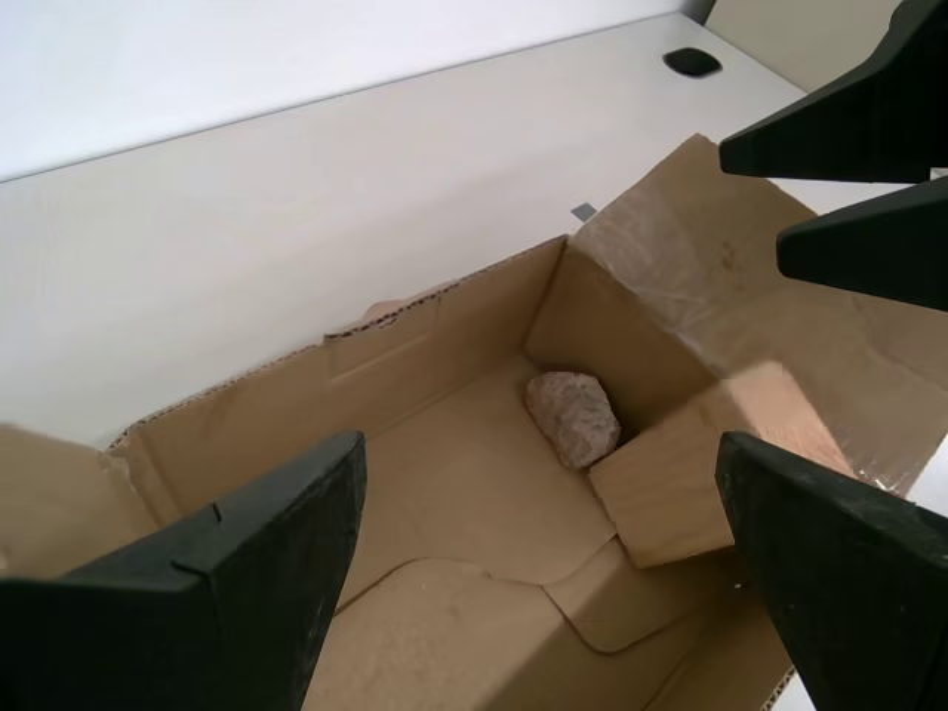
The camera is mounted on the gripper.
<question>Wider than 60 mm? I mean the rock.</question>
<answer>nope</answer>
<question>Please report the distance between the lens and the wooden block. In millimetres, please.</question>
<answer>280 mm</answer>
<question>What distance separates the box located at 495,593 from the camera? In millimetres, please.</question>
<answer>290 mm</answer>
